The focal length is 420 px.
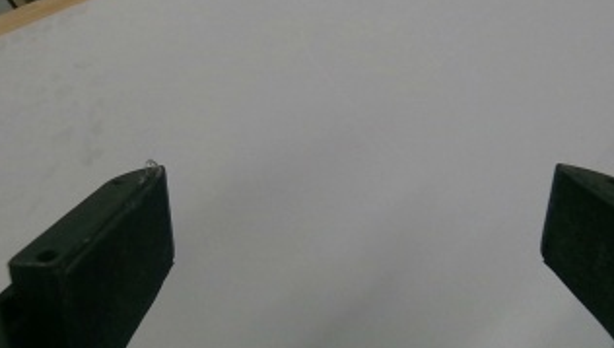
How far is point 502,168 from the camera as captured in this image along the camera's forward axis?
0.626ft

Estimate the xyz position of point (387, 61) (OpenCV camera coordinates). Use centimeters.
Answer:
(4.8, -6.7, 24.7)

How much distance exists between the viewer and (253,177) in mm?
208

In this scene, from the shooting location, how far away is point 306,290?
169mm

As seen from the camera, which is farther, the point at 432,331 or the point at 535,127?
the point at 535,127

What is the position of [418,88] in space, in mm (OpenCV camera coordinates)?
(61, -47, 230)

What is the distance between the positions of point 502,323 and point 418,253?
3.8cm

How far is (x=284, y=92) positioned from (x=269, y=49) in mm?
44

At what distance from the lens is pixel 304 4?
29.6 cm

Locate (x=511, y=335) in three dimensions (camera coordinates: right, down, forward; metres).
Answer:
(0.072, 0.057, 0.148)

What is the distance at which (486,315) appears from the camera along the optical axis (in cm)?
15.3

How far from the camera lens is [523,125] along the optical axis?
0.204 m

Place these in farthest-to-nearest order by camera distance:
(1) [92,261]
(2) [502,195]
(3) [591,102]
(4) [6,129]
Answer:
(4) [6,129] → (3) [591,102] → (2) [502,195] → (1) [92,261]

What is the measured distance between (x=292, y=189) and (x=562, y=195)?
0.417 feet

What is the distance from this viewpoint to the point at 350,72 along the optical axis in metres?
0.245

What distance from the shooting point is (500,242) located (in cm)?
16.9

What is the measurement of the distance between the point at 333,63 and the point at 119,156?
0.133m

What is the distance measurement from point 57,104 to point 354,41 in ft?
0.627

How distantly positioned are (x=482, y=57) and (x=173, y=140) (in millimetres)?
180

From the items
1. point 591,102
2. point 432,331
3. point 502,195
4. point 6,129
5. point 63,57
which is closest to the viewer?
point 432,331

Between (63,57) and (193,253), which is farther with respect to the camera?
(63,57)

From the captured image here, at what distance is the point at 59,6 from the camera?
0.346m
